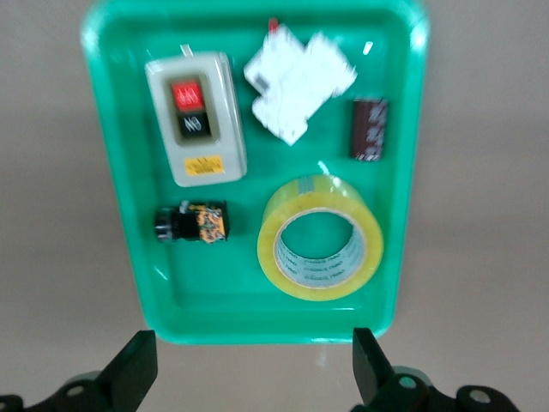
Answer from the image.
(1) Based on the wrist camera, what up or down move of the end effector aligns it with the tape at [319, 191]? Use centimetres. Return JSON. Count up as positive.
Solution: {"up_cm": 6.7}
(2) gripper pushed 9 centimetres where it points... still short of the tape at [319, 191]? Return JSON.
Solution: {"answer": true}
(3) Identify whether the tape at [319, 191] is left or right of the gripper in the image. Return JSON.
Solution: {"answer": "right"}
